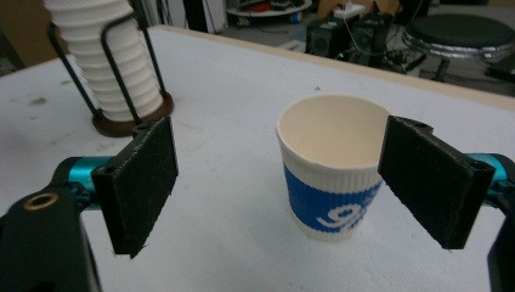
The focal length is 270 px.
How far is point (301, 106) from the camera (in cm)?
19.0
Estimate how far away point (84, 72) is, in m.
0.297
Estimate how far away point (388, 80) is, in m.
0.409
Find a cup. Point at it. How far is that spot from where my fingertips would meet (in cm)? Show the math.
Where the fingertips would meet: at (278, 161), depth ~ 11.2 cm
Cup: at (332, 125), depth ~ 19.9 cm
Ahead = object depth - fingertip depth = 19.9 - 11.2 = 8.7 cm
Right of the fingertips ~ 4.7 cm
Down from the fingertips ~ -2.1 cm
Straight-line distance = sqrt(ahead**2 + right**2 + down**2) = sqrt(8.7**2 + 4.7**2 + (-2.1)**2) = 10.1 cm
